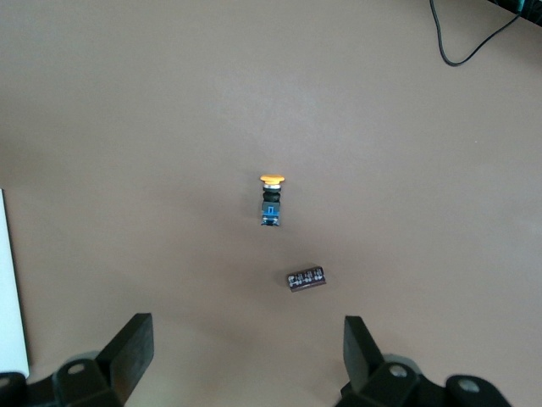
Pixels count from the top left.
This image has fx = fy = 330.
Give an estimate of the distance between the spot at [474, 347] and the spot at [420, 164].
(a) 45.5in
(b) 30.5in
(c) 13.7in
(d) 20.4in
c
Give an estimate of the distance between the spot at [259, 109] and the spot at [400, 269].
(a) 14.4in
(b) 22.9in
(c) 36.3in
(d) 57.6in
a
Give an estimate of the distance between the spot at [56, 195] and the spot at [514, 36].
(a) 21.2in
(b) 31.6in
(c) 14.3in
b
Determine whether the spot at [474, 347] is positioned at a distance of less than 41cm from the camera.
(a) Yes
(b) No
b
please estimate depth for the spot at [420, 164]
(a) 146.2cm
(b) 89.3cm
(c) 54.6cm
c
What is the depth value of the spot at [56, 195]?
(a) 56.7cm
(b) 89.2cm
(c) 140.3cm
a
